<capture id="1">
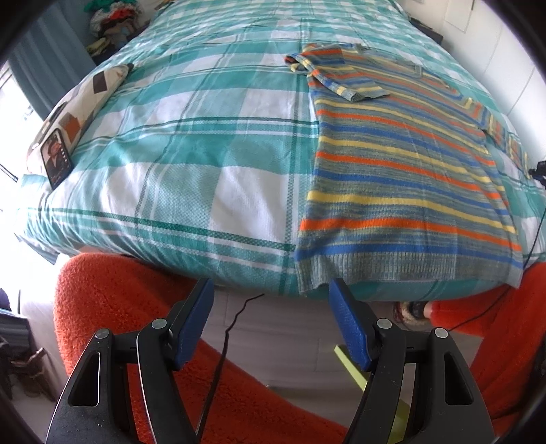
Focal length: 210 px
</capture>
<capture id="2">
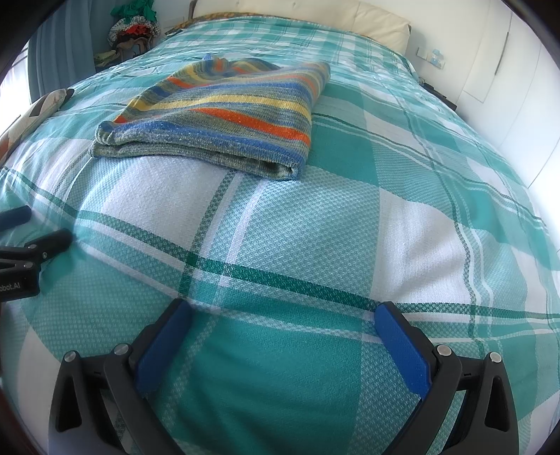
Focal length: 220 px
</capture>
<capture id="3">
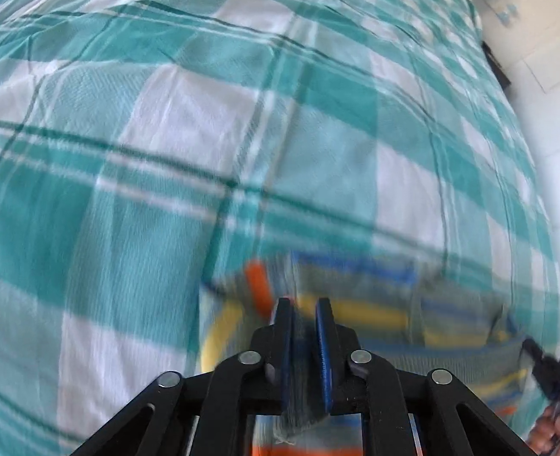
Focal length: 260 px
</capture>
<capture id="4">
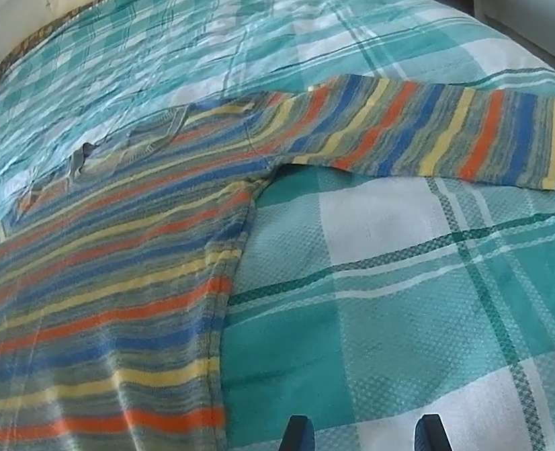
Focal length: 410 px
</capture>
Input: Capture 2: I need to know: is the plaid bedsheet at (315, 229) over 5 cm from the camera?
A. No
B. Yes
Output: B
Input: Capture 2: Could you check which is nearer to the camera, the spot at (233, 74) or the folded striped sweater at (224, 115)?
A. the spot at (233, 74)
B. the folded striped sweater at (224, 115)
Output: B
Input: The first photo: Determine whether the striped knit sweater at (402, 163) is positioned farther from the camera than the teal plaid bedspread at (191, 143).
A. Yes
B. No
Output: B
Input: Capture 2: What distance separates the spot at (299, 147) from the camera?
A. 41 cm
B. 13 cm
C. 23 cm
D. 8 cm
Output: B
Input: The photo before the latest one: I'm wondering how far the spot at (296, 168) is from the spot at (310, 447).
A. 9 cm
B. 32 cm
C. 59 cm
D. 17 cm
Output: D
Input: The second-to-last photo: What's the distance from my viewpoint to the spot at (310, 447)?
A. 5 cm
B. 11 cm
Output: B
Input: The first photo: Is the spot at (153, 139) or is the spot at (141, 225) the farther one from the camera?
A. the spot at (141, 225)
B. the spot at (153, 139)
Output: B
